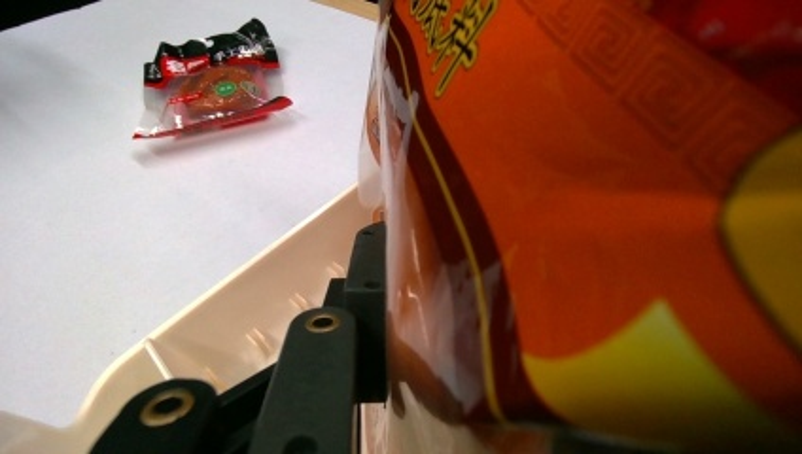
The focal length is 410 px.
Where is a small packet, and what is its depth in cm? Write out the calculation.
Pixel: (212, 80)
Edges: (144, 97), (278, 63)
Apparent size = √((278 - 144)² + (97 - 63)²) = 138 px
Real size ≈ 12.2 cm
Depth = focal length · real size / apparent size = 410 · 12.2 / 138 = 36.2 cm
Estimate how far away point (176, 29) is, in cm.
45.6
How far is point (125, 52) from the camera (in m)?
0.422
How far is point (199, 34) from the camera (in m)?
0.445
